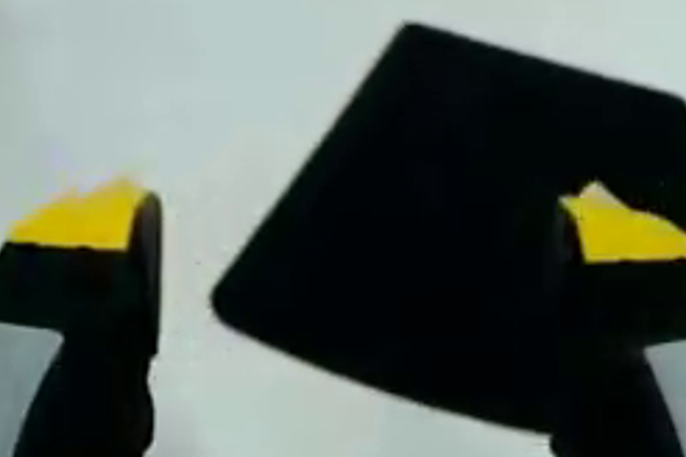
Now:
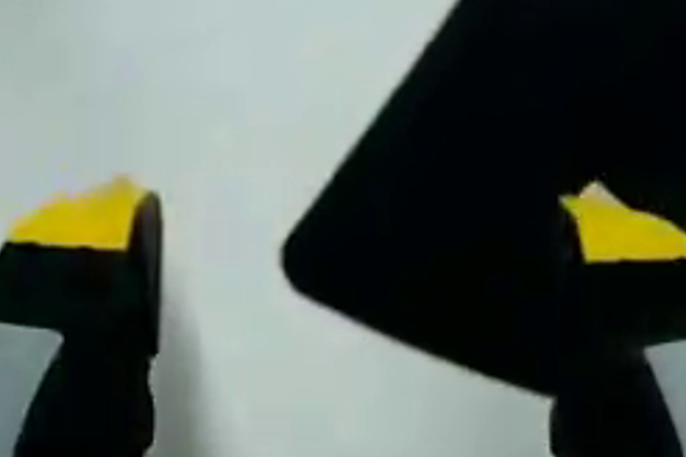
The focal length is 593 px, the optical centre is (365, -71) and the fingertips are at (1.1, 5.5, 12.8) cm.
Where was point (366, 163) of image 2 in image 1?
[279, 230]
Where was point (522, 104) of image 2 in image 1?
[401, 189]
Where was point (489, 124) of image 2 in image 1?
[374, 203]
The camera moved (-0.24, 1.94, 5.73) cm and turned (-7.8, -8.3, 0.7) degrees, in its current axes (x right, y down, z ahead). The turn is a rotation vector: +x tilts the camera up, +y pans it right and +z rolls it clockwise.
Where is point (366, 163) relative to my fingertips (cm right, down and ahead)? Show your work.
Match in image 1: (279, 230)
Lens distortion: too large to triangulate
Depth by eye ≈ 17.6 cm
Right of the camera ≈ 0.0 cm
Down from the camera ≈ 7.3 cm
From the fingertips = (right, down, depth) − fingertips = (0.0, 7.3, 17.6) − (1.1, 5.5, 12.8) = (-1.1, 1.8, 4.8) cm
Between the fingers? no
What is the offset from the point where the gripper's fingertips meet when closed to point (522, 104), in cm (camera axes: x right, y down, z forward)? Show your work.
Match in image 1: (401, 189)
Lens distortion: too large to triangulate
Depth by eye ≈ 20.1 cm
Right of the camera ≈ 5.6 cm
Down from the camera ≈ 6.3 cm
From the fingertips = (right, down, depth) − fingertips = (5.6, 6.3, 20.1) − (1.1, 5.5, 12.8) = (4.5, 0.8, 7.3) cm
Between the fingers? no
